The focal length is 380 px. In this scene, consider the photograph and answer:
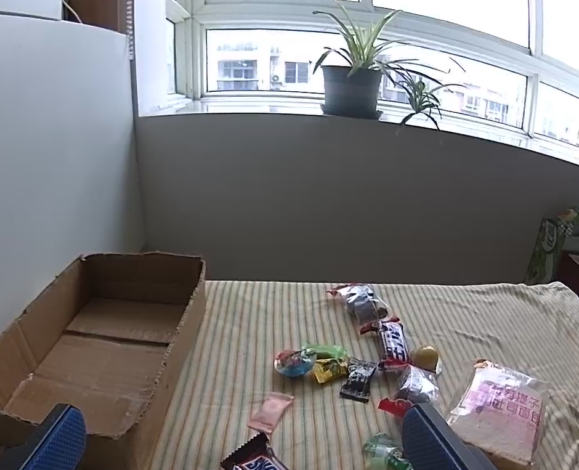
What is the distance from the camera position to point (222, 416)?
0.291 metres

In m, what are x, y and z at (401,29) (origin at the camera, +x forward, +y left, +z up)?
(1.404, -0.492, 0.886)

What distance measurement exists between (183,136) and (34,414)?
688 millimetres

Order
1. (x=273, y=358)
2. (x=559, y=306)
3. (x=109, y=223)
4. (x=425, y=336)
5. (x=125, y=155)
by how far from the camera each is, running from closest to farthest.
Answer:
(x=273, y=358) → (x=425, y=336) → (x=559, y=306) → (x=109, y=223) → (x=125, y=155)

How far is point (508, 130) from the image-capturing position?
1.533m

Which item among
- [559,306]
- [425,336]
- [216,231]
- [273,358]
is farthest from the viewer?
[216,231]

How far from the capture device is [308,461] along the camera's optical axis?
0.833 ft

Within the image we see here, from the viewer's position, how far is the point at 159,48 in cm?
91.6

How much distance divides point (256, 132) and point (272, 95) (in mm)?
739

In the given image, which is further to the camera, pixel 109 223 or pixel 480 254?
pixel 480 254

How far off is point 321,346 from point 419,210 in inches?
25.49

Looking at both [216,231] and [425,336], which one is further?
[216,231]

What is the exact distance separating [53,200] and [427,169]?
80.1 cm

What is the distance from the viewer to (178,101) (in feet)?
4.226

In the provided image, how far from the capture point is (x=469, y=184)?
905mm

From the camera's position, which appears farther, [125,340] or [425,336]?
[425,336]

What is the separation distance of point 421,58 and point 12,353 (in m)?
1.726

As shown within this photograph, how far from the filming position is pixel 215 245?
3.044 feet

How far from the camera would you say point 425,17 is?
1415 mm

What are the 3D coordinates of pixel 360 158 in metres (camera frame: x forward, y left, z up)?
(0.870, -0.166, 0.181)

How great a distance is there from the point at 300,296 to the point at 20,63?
472 mm

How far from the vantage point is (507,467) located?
0.721ft

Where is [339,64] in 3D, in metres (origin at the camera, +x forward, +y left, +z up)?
(0.800, -0.121, 0.389)
